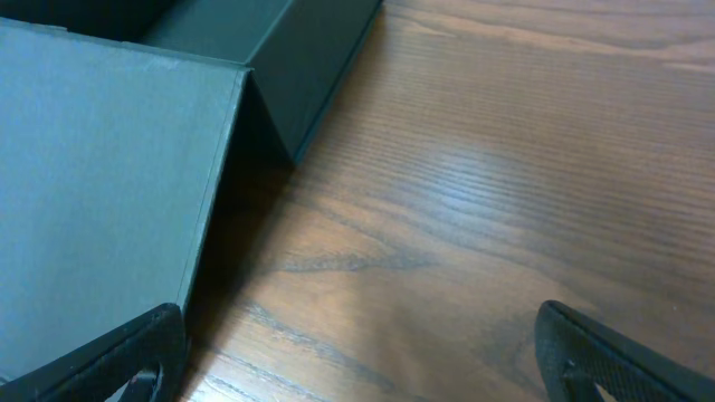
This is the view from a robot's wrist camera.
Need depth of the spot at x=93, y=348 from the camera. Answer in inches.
2.8 in, roughly.
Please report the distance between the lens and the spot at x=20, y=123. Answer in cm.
I'd estimate 16.9 cm.
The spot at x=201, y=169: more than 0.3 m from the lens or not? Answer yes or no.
No
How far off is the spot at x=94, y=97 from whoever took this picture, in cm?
Its depth is about 16.7 cm.
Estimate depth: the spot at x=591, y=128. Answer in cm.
That's 22.1 cm.
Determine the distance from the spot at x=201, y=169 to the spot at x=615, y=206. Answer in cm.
Just about 21.3 cm.
